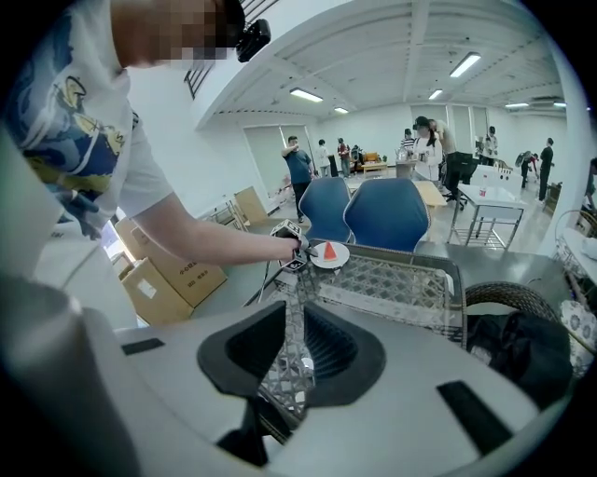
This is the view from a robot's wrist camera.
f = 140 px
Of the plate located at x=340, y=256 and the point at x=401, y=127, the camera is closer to the plate located at x=340, y=256.
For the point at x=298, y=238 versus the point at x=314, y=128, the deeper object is the point at x=314, y=128.
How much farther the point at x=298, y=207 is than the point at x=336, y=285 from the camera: 2.34 m.
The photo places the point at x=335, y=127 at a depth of 4.81 m.
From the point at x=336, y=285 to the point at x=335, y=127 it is 6.43 m.
